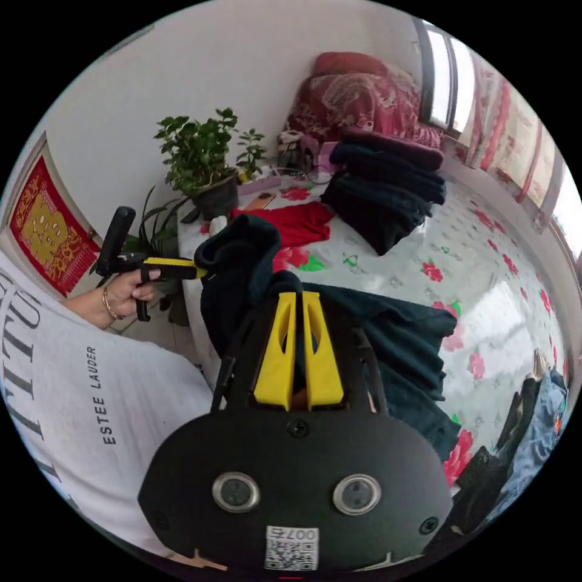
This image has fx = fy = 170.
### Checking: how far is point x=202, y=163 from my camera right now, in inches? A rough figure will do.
approximately 20 in

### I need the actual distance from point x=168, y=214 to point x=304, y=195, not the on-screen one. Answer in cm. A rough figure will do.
approximately 100 cm

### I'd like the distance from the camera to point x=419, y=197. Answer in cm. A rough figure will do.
approximately 48 cm

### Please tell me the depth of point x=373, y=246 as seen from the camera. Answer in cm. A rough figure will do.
approximately 63 cm

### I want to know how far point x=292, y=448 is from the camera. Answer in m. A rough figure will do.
approximately 0.04 m

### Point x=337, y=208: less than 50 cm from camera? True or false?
false

